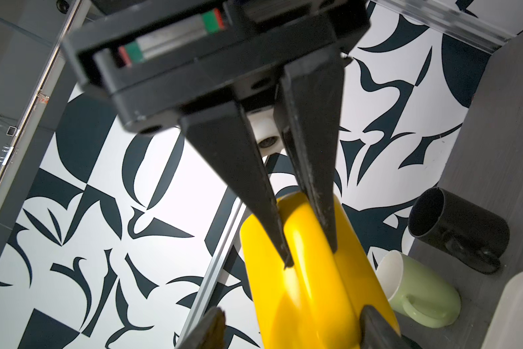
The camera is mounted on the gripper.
How far in front of the tool tip does the black mug sit along the tool axis, ignoring sideways offset? Report lengths in centimetres. Return JSON.
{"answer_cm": 19.2}
What's the camera depth reading for the handle at (480, 259)? Report lengths in centimetres. Return JSON.
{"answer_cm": 27.5}
Relative to my fingertips, how far to the side is the black mug? Report lengths in centimetres. Return JSON. Positive means right.
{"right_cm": 22.1}
